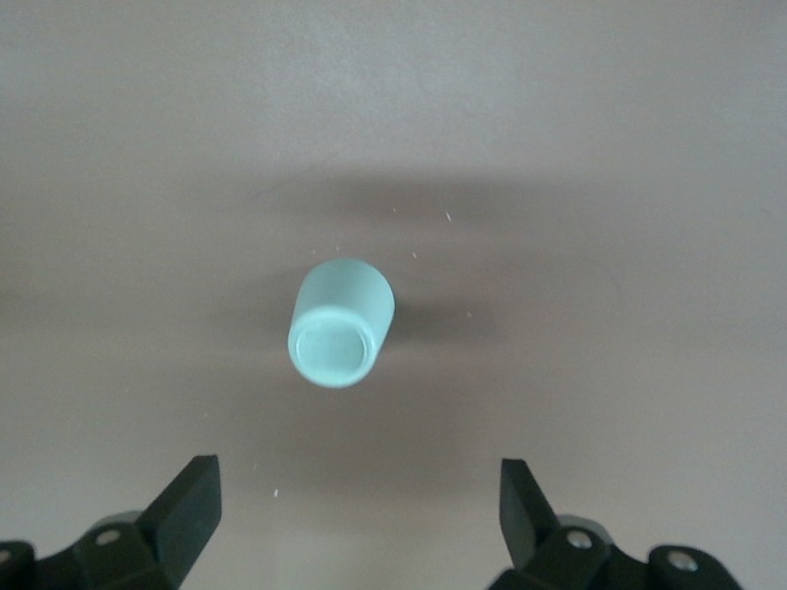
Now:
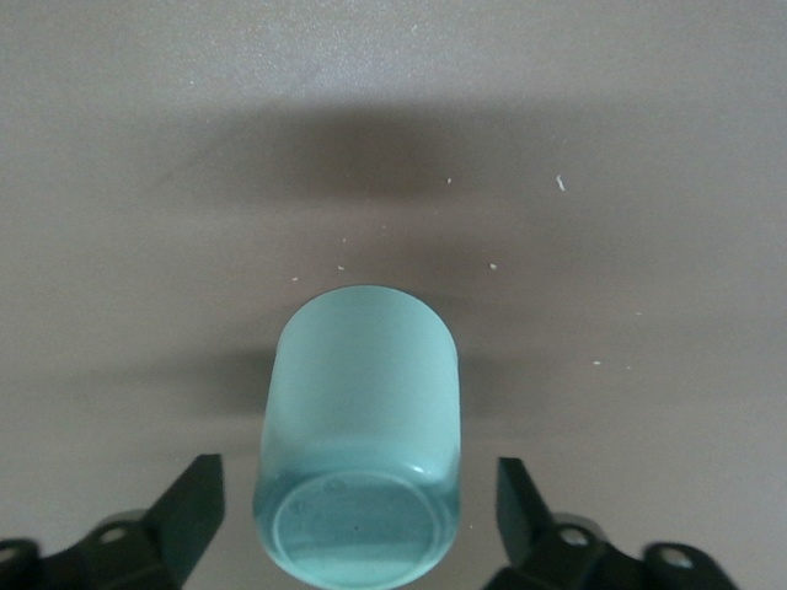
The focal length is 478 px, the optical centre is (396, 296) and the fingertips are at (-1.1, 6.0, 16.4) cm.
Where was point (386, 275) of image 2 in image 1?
[363, 255]
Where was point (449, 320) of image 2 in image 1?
[392, 280]
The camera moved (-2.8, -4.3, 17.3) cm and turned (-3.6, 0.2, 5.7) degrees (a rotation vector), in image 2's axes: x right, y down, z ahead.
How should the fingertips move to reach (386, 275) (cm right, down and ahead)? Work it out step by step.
Same point in image 1: (363, 255)
Lens distortion: small
Corrected for the turn = (363, 255) rotated by (3.6, -0.2, -5.7) degrees = (356, 228)
Shift in y = 228 - 275 = -47 px
Pixels from centre = 228 - 296 = -68 px
Depth = (focal length * move down - pixels from centre * move ahead) / shift = (478 * (-4.3) - (-68) * 17.3) / (-47) = (-2055.4 - (-1176.4)) / (-47) = -879 / (-47) = 18.7 cm
Right of the camera = (x - centre x) * depth / focal length = (386 - 396) * 18.7 / 478 = -0.4 cm
Down from the camera = (y - centre y) * depth / focal length = (275 - 296) * 18.7 / 478 = -0.8 cm
From the fingertips = (right, down, depth) - fingertips = (-0.4, -0.8, 18.7) - (-1.1, 6.0, 16.4) = (0.7, -6.8, 2.3) cm
Would the fingertips close on that exact spot? no
